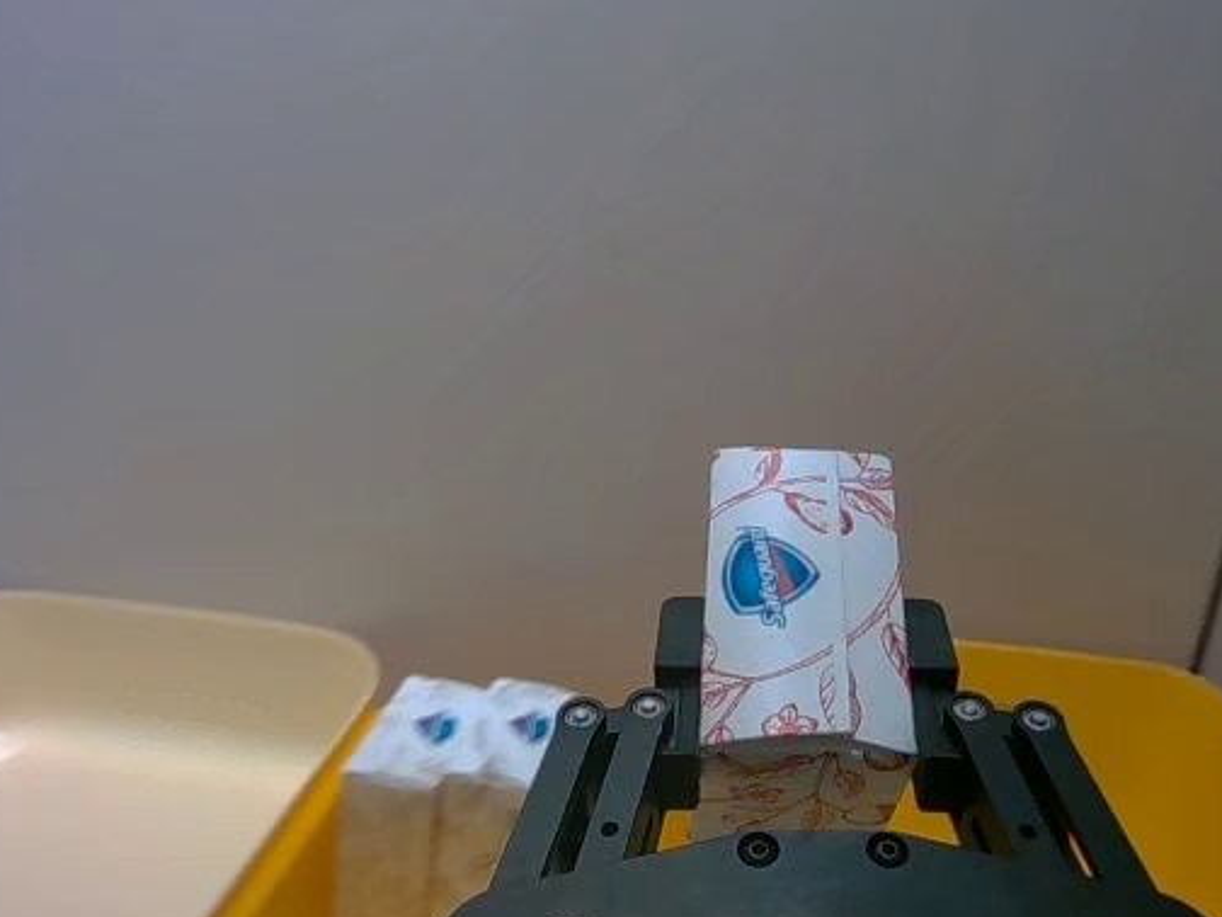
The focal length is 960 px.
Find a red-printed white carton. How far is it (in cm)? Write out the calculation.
Pixel: (806, 699)
Edge pixels: (703, 641), (906, 650)
Size in the image = √((906 - 703)² + (650 - 641)²) = 203 px
Actual size ≈ 3.3 cm
Depth = focal length · actual size / size in the image = 960 · 3.3 / 203 = 15.6 cm
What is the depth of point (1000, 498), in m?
0.411
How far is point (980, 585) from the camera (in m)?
0.427
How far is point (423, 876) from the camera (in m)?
0.360
